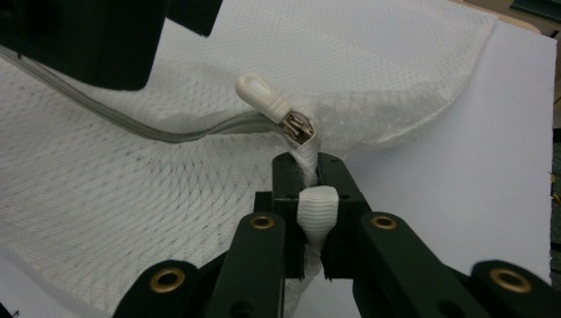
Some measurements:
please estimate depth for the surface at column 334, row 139 15.0 centimeters.
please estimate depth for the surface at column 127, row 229 14.2 centimeters.
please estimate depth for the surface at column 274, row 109 9.0 centimeters.
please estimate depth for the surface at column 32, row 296 12.0 centimeters.
